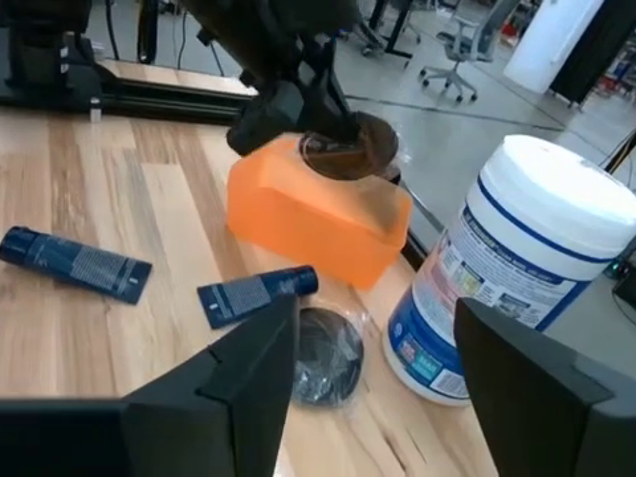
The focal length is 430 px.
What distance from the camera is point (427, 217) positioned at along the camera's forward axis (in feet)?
8.192

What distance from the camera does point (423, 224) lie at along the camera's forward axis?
2.427m

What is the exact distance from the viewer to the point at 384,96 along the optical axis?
13.133 ft

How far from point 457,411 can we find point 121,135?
1.580 ft

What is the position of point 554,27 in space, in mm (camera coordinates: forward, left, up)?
(5499, -3104, 2774)

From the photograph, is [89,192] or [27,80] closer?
[89,192]

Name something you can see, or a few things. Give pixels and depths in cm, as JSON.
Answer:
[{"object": "wrapped dark pot", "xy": [326, 351], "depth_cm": 36.6}]

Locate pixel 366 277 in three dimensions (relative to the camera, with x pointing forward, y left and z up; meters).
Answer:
(0.444, -0.050, -0.040)

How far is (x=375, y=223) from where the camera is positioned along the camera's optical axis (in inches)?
19.24

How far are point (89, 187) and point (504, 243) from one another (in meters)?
0.393

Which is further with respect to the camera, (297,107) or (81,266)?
(81,266)

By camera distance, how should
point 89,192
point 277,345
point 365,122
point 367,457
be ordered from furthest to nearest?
1. point 89,192
2. point 365,122
3. point 367,457
4. point 277,345

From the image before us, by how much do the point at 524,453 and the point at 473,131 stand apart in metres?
4.315

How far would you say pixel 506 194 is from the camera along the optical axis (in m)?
0.273

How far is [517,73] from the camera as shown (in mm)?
5925

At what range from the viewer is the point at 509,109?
16.378 feet

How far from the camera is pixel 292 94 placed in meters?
0.290

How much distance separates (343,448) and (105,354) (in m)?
0.185
